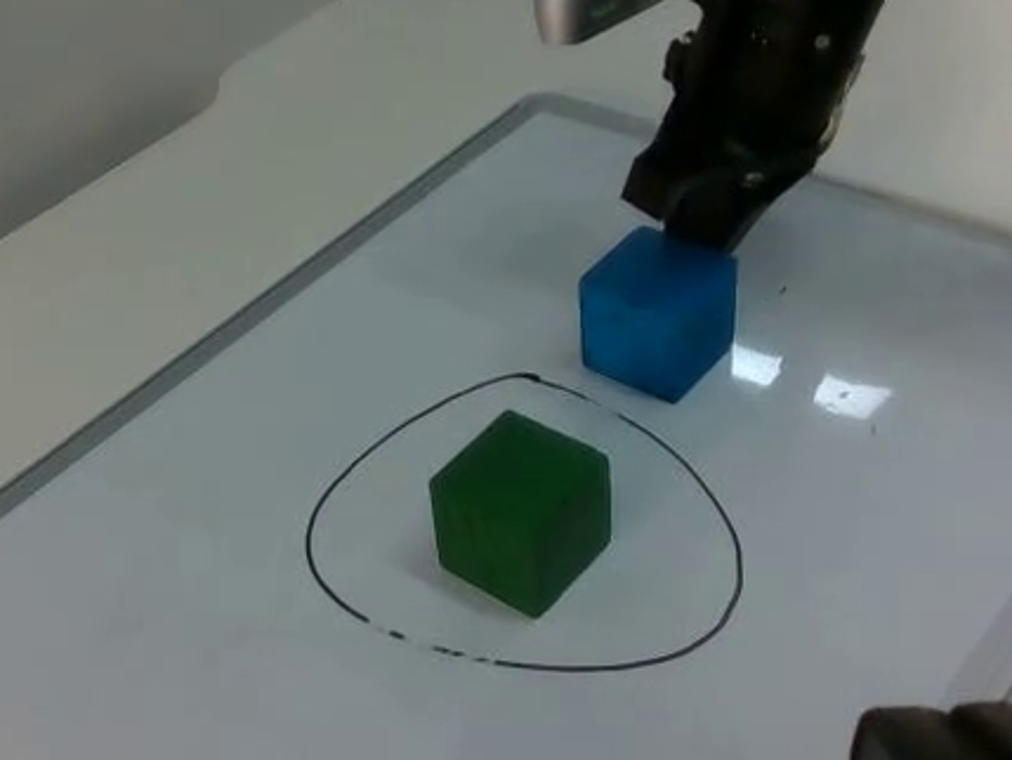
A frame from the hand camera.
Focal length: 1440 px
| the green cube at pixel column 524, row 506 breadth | 2.8 in. |
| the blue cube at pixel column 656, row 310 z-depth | 23.6 in. |
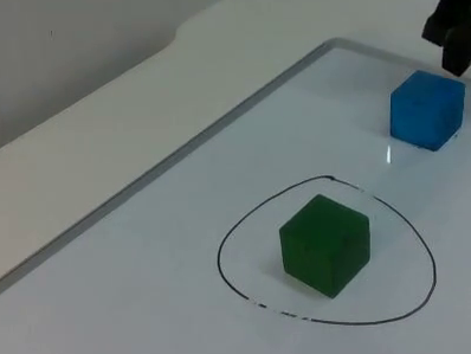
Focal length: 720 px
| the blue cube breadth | 2.8 in. |
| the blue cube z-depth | 25.3 in. |
